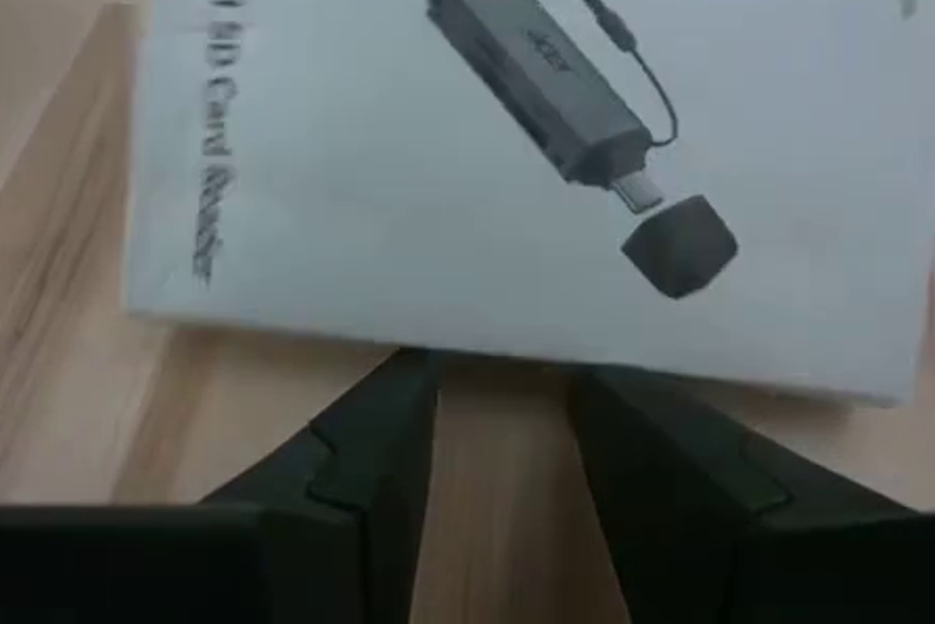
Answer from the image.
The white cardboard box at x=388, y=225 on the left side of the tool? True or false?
true

